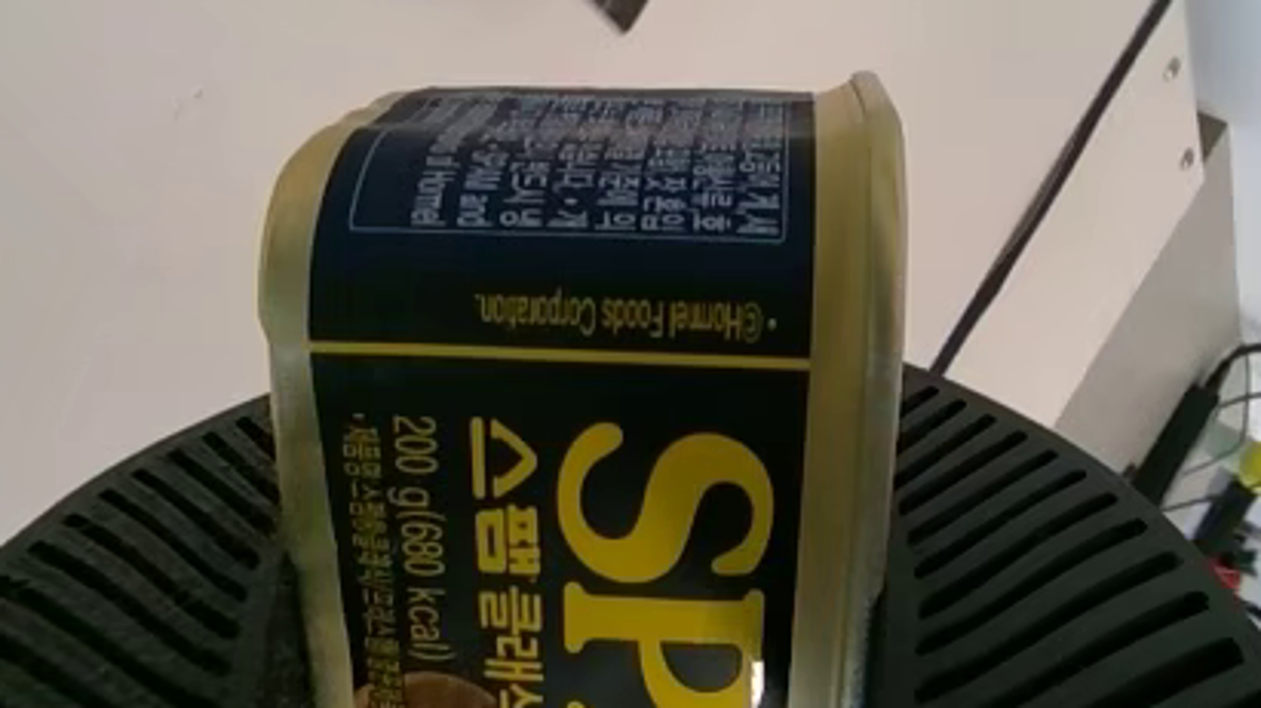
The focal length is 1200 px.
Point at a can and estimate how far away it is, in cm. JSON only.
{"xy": [587, 329], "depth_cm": 8.9}
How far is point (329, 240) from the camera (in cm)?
9.0
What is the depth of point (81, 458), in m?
0.258
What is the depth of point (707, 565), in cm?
9.5
